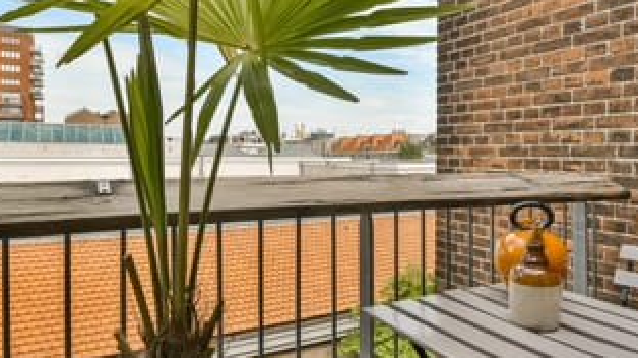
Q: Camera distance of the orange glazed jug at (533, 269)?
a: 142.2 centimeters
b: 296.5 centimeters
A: a
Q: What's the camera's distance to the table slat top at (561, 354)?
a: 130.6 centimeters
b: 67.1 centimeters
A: a
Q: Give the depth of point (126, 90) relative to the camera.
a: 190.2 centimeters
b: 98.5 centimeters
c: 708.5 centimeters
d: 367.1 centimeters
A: b
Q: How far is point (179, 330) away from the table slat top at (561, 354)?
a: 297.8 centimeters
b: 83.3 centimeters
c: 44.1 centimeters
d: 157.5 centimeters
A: b
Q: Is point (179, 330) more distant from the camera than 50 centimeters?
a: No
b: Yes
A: b
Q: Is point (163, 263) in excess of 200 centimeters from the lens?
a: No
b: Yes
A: a
